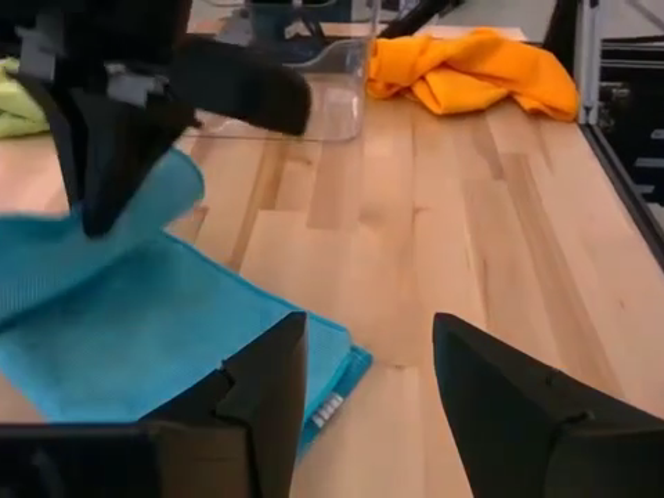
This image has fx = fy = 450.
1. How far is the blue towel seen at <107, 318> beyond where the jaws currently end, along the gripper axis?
The blue towel seen at <107, 318> is 16.4 centimeters ahead.
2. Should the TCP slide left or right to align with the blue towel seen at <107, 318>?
My answer: left.
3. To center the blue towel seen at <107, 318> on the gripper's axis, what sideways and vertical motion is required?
To line the gripper up with the blue towel seen at <107, 318> in its own frame, it should move 15.7 centimeters to the left and 8.5 centimeters down.
